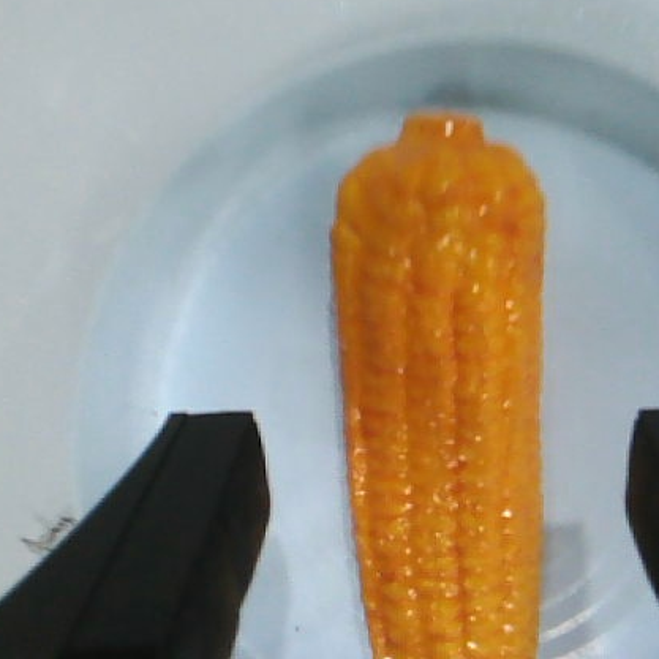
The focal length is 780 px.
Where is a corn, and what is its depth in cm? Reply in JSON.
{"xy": [438, 228], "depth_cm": 14.9}
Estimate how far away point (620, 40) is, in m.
0.183
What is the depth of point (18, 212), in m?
0.201
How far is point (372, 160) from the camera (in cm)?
15.9
